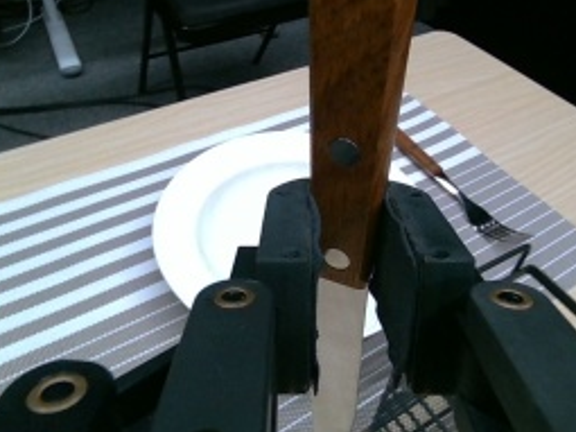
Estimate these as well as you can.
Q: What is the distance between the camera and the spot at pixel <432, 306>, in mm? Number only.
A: 77
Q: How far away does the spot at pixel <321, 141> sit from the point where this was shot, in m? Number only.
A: 0.084
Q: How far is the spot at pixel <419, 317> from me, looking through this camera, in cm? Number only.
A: 7.8
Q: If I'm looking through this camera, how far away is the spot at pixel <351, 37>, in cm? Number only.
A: 7.0
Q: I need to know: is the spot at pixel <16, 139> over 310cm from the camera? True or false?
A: False.
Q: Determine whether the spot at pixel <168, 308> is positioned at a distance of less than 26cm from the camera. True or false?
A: False.
